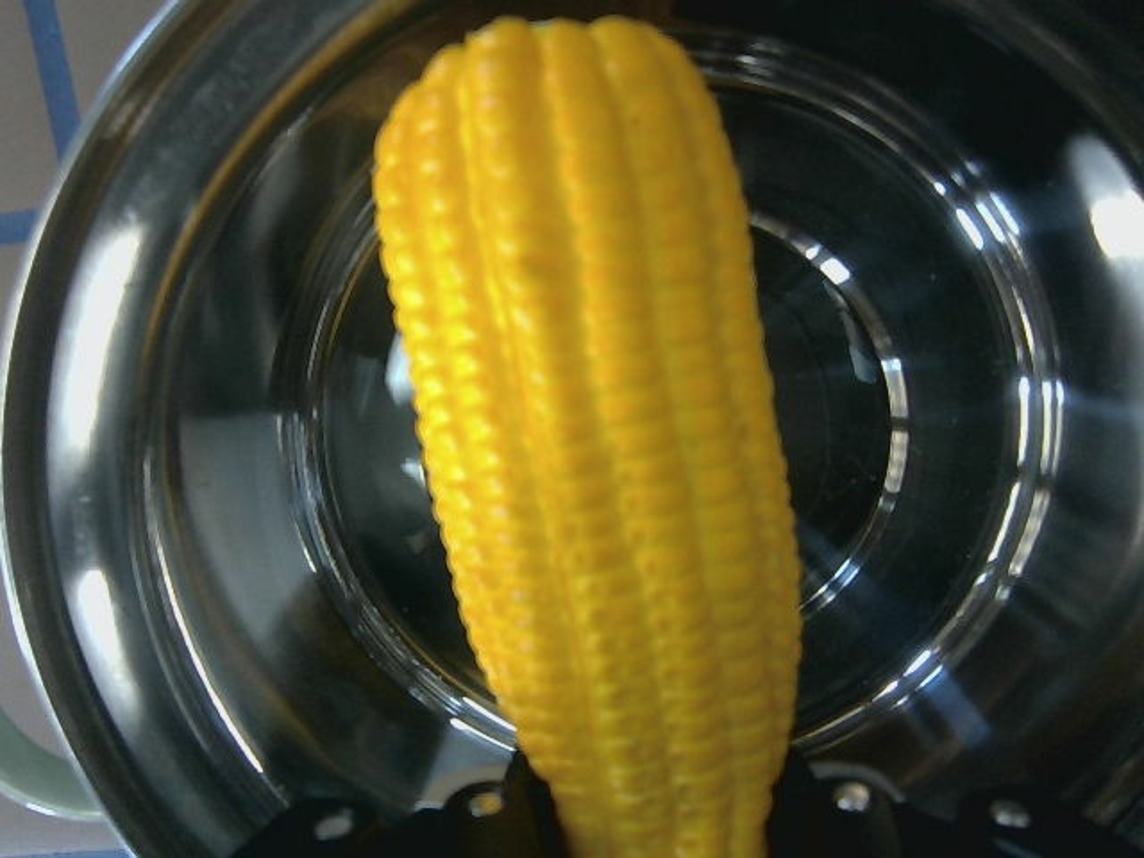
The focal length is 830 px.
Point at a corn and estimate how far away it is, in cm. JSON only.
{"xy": [562, 213], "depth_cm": 9.2}
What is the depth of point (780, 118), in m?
0.19
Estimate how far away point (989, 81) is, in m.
0.16
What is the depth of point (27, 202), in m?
0.27
